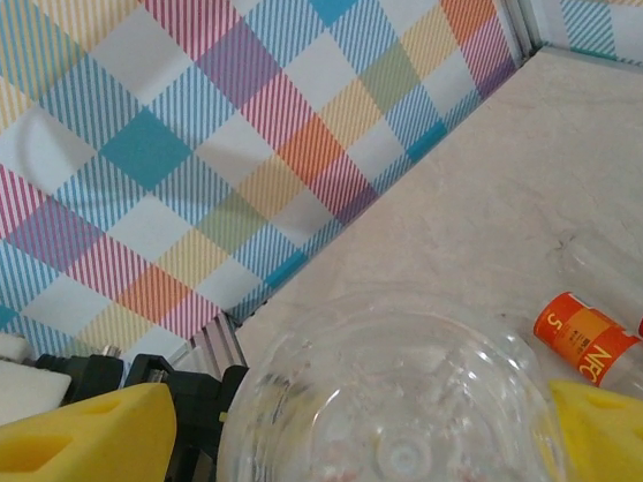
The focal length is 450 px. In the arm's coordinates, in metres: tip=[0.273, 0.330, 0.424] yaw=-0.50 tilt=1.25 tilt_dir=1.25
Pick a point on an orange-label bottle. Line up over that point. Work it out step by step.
Orange-label bottle: pixel (577, 331)
Going straight down, the gripper lands: below the image
Gap right in the image ≈ 0.053 m
Gap up in the image ≈ 0.179 m
Image right, in the arm's axes = (cos(yaw), sin(yaw)) = (cos(-0.50), sin(-0.50)) = (0.878, -0.479)
Image up, in the arm's axes = (-sin(yaw), cos(yaw)) = (0.479, 0.878)
Move = gap right × image right + gap up × image up = 0.053 × (0.878, -0.479) + 0.179 × (0.479, 0.878) = (0.132, 0.132) m
Goal = tip + move = (0.273, 0.330) + (0.132, 0.132) = (0.405, 0.462) m
Distance to move = √(0.132² + 0.132²) = 0.187 m
Lined up before moving (within 0.02 m)? 0.187 ≥ 0.02, so no
